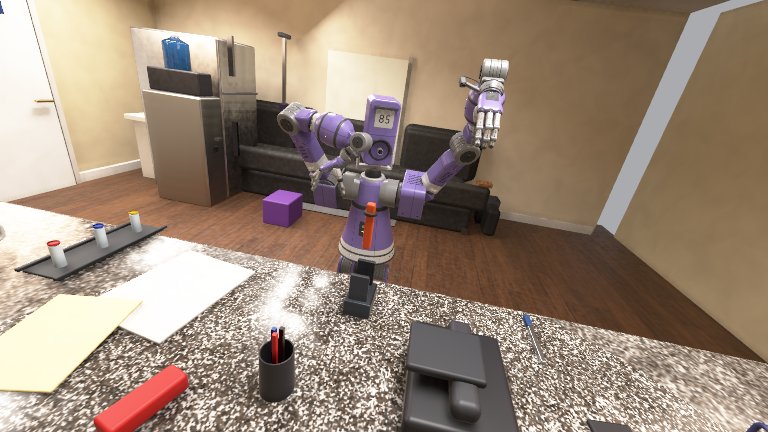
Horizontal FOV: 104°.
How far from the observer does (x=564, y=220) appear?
4916 millimetres

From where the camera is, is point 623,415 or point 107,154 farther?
point 107,154

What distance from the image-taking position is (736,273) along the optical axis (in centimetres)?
299.5

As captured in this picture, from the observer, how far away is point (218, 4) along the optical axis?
459.5 centimetres

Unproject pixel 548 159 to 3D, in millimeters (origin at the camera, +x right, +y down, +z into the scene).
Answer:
(2498, -858, 4620)

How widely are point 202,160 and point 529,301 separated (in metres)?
3.994

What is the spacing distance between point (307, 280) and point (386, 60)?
166.57 inches

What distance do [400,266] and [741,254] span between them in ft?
10.967

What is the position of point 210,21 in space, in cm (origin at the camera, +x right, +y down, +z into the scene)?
(-268.2, -300.7, 470.4)

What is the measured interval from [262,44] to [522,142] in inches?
167.63

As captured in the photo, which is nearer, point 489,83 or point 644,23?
point 489,83

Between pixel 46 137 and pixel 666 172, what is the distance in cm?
787.9

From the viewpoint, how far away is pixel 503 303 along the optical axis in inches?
113.99

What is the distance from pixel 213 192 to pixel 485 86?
13.024 feet

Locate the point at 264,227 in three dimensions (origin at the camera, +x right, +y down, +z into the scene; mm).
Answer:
(-1437, 138, 3657)

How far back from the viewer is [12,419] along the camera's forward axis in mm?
514

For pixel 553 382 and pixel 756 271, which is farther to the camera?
pixel 756 271

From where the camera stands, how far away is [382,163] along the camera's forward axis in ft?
4.049

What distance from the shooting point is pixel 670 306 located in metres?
3.235

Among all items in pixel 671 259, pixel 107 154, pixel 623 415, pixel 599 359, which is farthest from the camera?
pixel 107 154

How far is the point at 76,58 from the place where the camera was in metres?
3.888

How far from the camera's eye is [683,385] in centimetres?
77.5

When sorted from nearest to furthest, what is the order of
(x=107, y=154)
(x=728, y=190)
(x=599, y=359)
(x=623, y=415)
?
(x=623, y=415) → (x=599, y=359) → (x=728, y=190) → (x=107, y=154)
